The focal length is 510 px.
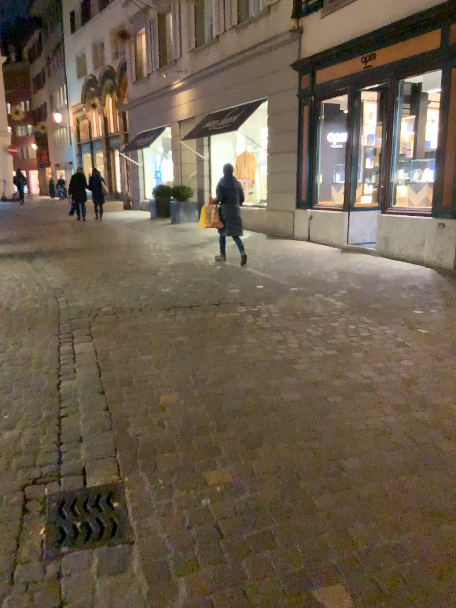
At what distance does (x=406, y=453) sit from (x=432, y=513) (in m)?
0.44

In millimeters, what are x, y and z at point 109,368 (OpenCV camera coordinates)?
(-807, 486, 3477)

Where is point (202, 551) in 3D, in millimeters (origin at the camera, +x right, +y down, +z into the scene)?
(-90, 904, 1808)

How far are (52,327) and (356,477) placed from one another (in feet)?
9.98

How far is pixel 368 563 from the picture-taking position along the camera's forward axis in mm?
1729

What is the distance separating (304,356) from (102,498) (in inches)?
75.3

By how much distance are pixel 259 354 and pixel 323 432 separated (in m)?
1.17

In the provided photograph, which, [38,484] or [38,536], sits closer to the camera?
[38,536]

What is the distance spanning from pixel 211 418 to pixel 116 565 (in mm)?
1082

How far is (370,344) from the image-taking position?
12.9 ft

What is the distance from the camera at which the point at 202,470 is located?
7.55 feet

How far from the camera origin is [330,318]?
4570mm

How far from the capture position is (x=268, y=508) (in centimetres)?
202

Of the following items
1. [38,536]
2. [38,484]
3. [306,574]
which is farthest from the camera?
[38,484]

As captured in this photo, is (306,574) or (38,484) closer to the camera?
(306,574)

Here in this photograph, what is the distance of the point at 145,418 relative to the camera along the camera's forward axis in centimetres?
279

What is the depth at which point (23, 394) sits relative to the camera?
310cm

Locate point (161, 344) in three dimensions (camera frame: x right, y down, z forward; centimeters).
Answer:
(-51, 36, 392)

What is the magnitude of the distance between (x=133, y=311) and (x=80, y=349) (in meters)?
1.03

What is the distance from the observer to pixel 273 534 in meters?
1.87

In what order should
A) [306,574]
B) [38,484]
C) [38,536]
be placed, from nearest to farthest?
[306,574]
[38,536]
[38,484]

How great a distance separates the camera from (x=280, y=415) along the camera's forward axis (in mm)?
2795
